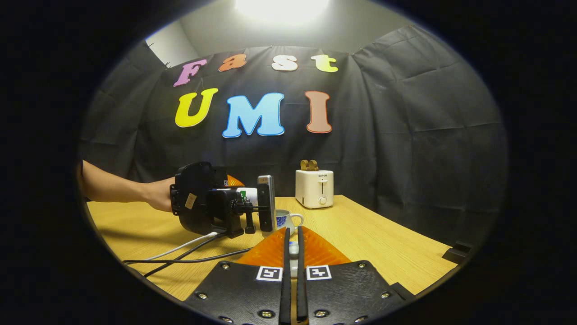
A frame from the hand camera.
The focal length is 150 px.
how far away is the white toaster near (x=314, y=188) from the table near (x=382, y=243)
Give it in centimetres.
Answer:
~32.9 centimetres
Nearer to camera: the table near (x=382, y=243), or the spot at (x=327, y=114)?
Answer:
the table near (x=382, y=243)
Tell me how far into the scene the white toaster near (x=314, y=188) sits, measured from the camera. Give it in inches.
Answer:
~20.0 inches
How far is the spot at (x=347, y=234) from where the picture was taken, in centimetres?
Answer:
~28.5 centimetres
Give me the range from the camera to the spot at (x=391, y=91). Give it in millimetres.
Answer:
~536 millimetres
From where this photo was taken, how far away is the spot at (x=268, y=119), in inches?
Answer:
~28.8 inches
